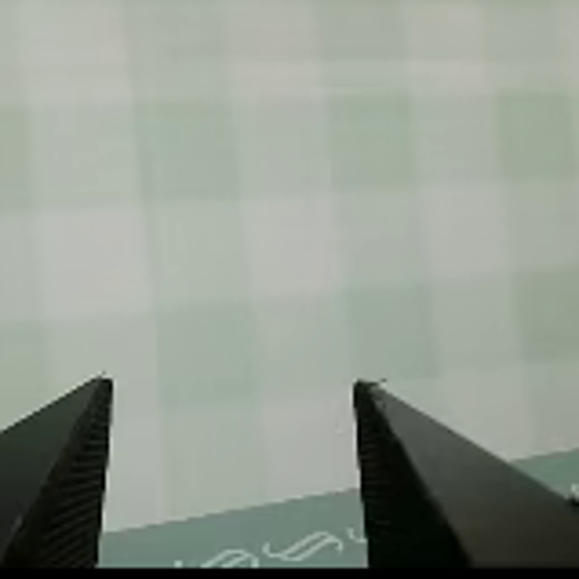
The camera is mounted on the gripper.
I need the actual distance from pixel (234, 387) to pixel (38, 147), not the on-screen one. A rough figure will do.
115 mm
Along the viewing direction, how far away is pixel (234, 387)? A rough figure will do.
332 mm
What's the distance to pixel (380, 129) from the camera position? A rough figure will do.
362 mm
I'm wondering how far pixel (216, 369) is from pixel (314, 395). A rough figure will do.
41 mm
Need depth of pixel (125, 304) from the camera. A rough figure will do.
320 mm
From the viewpoint of this shot, is pixel (216, 369) under 200 mm away?
No
